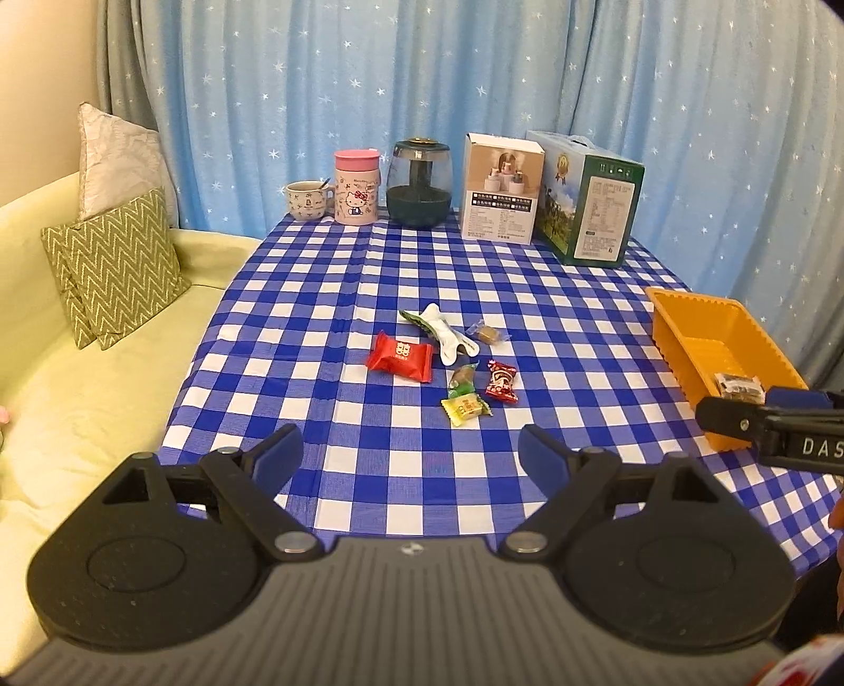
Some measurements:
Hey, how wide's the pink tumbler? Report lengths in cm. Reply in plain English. Edge to edge, the pink tumbler spans 8.2 centimeters.
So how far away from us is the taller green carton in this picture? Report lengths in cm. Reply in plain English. As far as I can tell, the taller green carton is 56.3 centimeters from the camera.
